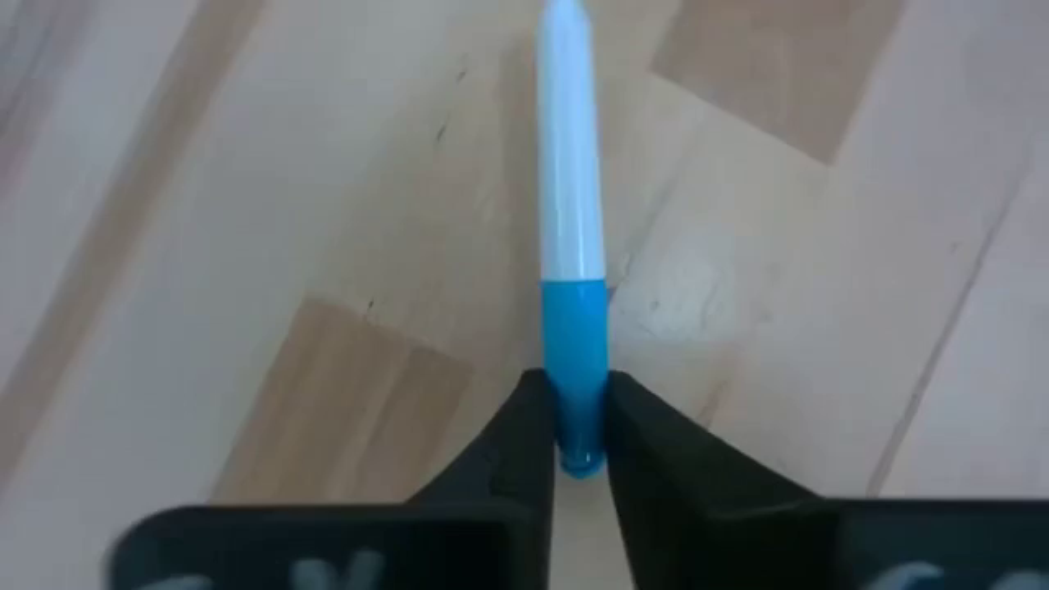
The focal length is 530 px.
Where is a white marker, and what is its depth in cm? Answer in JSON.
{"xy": [564, 195], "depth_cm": 9.8}
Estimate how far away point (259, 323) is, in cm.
10.4
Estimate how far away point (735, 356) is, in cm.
11.4
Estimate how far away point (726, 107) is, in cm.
11.2
